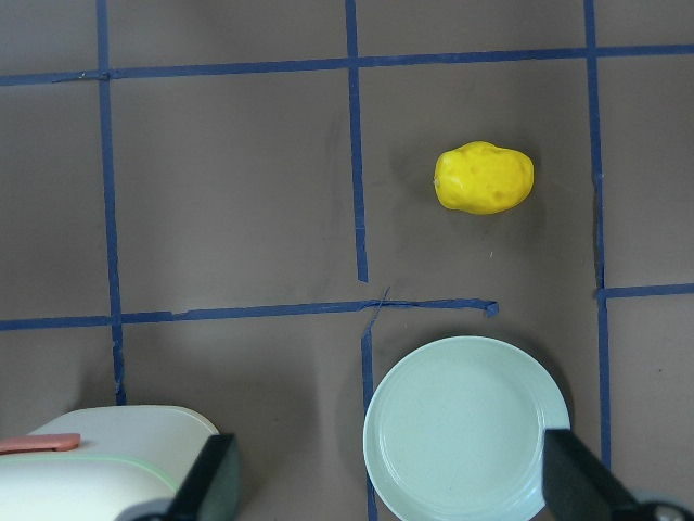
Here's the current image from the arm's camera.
What's the depth of the cooker at pixel (110,445) in this frame (centimeters)? No need to be exact.

36

How far apart, point to point, are the spot at (332,232) and the cooker at pixel (110,445) (centimeters)? No need to be exact.

26

Say the depth of the spot at (537,294). [centimeters] No need to be exact.

50

distance camera the spot at (332,232)
[centimeters] No need to be exact.

49

